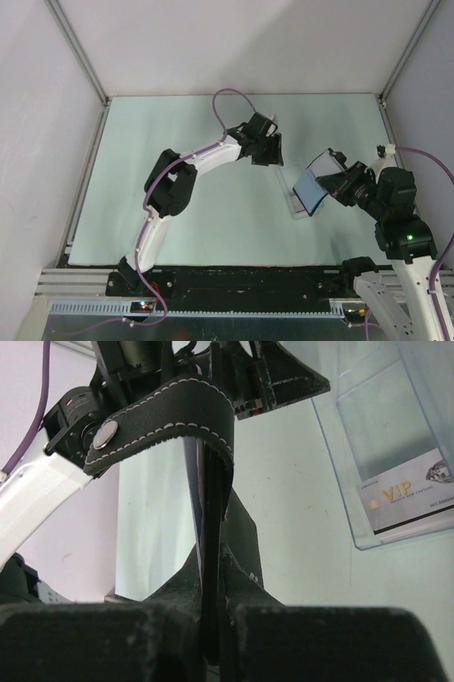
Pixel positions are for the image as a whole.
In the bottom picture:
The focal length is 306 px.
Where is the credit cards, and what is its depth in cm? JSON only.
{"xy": [412, 500], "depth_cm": 30.6}
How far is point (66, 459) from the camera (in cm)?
28.7
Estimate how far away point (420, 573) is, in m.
0.305
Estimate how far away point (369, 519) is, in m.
0.336
